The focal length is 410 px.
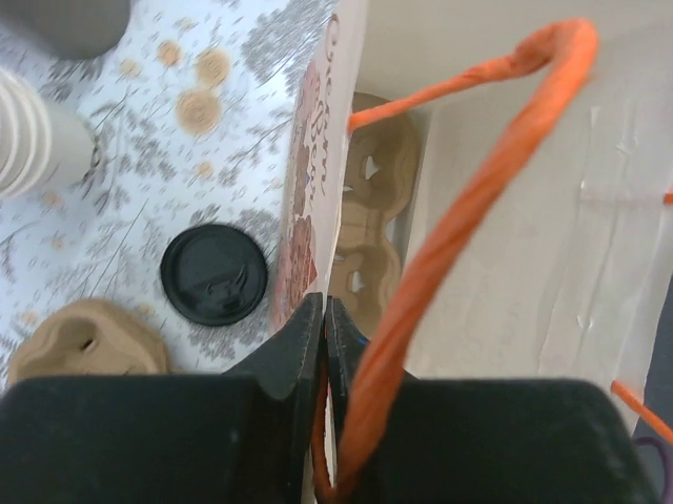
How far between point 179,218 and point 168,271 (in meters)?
0.052

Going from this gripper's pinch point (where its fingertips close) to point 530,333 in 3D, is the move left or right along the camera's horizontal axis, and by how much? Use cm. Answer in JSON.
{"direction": "right", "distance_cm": 10.1}

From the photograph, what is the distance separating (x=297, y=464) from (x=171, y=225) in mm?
358

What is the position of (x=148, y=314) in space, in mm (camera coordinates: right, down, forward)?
(-173, 57, 396)

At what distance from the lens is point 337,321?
11.4 cm

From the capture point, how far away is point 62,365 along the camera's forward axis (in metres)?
0.352

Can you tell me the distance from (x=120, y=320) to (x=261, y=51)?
26.2cm

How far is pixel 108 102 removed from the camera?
365 millimetres

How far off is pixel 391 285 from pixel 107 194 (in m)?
0.271

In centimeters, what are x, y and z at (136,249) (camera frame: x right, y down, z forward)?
(-18.0, -0.6, 38.6)

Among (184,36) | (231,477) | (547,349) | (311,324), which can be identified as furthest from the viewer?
(184,36)

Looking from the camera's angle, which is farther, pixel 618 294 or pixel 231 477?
pixel 618 294

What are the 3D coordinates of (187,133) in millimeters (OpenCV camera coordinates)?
(-128, -111, 374)

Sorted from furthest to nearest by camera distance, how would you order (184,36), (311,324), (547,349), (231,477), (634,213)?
(184,36) > (547,349) > (634,213) > (311,324) > (231,477)

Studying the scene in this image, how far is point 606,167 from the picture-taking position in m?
0.173

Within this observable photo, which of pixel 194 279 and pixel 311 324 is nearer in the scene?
pixel 311 324

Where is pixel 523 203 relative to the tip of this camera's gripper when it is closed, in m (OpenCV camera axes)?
(0.098, -0.044, 0.055)

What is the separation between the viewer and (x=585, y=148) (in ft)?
0.591

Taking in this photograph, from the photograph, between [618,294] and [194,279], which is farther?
[194,279]

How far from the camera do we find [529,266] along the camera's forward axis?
0.203m

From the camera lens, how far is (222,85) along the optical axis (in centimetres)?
37.0

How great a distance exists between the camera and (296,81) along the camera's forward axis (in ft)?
1.228

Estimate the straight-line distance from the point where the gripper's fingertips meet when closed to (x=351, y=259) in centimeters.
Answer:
22.4

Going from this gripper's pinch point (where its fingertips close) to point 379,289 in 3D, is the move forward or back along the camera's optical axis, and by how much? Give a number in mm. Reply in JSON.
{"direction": "forward", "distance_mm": 214}

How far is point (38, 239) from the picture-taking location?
378mm

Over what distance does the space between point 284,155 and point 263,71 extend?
3.02 inches

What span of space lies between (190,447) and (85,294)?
1.382 ft
